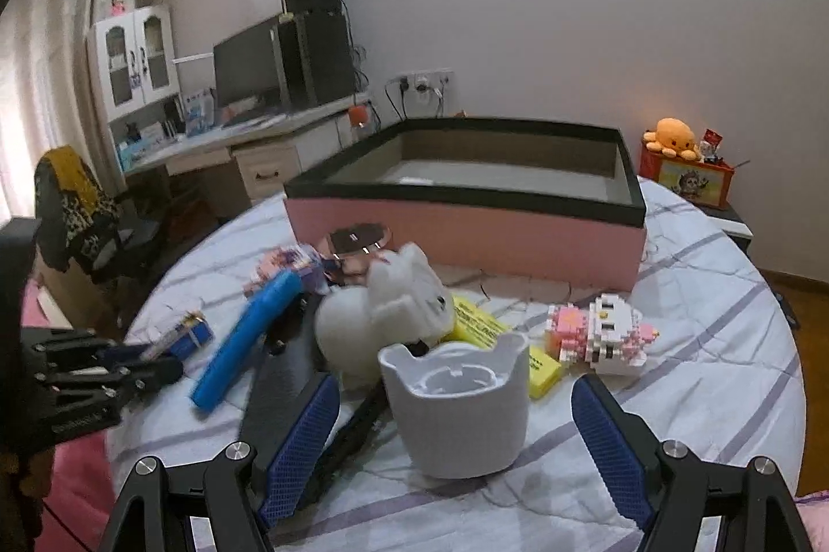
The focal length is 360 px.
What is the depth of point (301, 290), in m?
0.21
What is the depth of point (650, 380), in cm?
15.3
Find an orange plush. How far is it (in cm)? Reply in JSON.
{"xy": [672, 140], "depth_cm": 92.2}
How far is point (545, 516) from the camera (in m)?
0.11
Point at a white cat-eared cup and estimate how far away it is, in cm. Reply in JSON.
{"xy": [458, 401], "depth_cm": 10.9}
